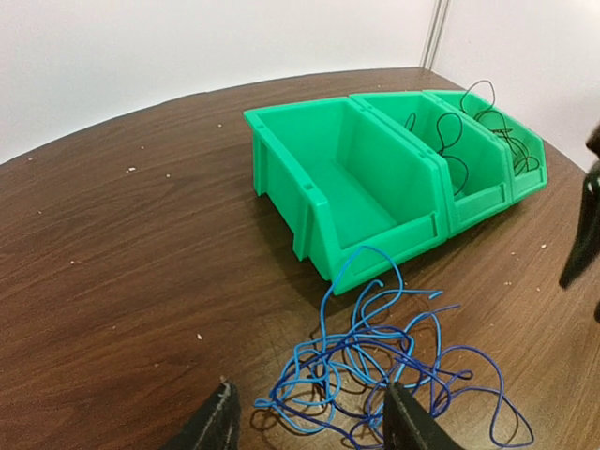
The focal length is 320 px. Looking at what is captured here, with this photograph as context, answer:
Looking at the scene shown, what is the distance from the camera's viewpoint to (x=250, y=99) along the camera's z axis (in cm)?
47.4

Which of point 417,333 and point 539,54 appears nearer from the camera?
point 417,333

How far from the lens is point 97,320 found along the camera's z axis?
8.16 inches

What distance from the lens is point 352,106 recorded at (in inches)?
11.98

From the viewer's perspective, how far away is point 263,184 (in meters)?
0.30

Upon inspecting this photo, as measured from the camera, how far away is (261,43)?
1.673 ft

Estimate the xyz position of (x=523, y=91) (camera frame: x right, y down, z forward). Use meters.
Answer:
(0.505, -0.334, 0.566)

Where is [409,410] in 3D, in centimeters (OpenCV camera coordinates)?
(2.7, 4.6, 7.2)

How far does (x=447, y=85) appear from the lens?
2.148 ft

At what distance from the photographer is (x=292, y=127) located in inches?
12.04

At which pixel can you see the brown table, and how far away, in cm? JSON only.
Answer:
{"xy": [142, 254], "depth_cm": 25.5}

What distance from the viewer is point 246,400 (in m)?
0.18

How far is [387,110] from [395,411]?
0.34 meters

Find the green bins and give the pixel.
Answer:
(282, 179)

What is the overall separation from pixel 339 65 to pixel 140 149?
48.0 cm

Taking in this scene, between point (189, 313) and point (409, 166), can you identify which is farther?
point (409, 166)

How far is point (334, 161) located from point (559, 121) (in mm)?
578

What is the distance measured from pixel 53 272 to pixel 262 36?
1.670 feet

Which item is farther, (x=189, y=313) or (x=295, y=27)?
(x=295, y=27)
